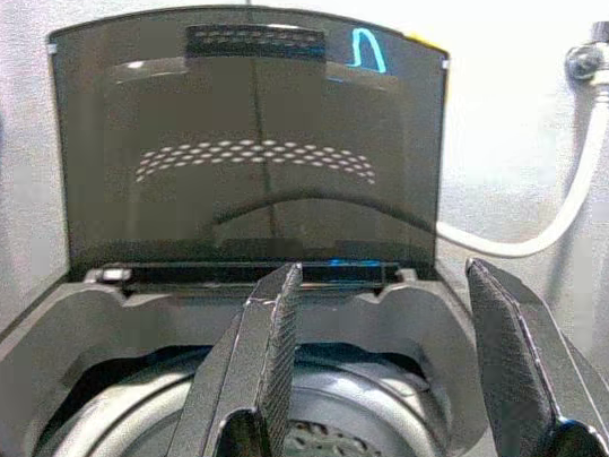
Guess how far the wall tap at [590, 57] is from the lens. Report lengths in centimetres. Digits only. 63.8
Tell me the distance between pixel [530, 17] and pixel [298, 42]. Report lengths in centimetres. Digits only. 38.2
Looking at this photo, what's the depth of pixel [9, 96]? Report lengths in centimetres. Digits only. 62.9
